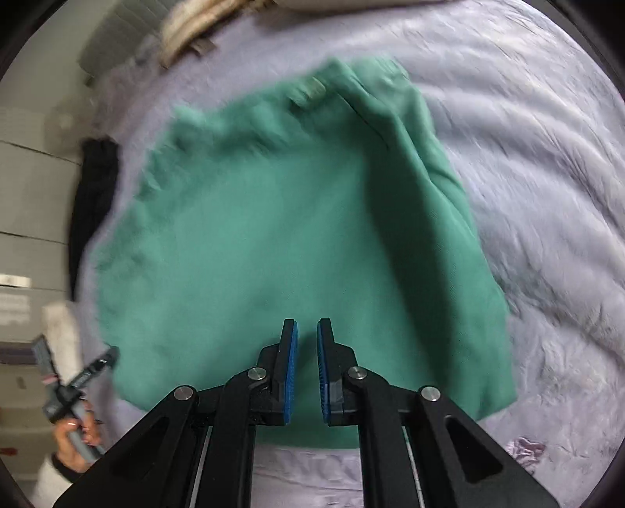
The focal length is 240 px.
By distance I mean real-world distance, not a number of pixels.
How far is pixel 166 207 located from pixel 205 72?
310 mm

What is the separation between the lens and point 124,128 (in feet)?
1.538

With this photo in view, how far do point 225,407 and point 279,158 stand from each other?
176 millimetres

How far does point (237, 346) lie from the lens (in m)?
0.166

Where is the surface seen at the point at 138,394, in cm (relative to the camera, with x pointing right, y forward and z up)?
(-18.7, 18.6, -14.0)

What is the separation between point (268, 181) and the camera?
180mm

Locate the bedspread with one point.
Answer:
(538, 195)

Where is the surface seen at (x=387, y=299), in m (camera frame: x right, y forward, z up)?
(0.045, 0.133, -0.019)

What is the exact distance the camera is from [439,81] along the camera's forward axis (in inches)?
5.16

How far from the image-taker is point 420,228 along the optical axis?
12.3 centimetres

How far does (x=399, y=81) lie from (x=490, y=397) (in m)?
0.226

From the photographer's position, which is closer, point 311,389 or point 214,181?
point 311,389

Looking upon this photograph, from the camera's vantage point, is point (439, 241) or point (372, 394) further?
point (439, 241)

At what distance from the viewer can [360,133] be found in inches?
5.99

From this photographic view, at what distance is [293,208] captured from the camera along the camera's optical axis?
16.7cm

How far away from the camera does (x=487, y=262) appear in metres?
0.115

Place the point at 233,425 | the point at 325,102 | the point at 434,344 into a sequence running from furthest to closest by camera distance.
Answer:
the point at 325,102
the point at 434,344
the point at 233,425

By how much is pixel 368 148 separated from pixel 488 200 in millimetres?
89
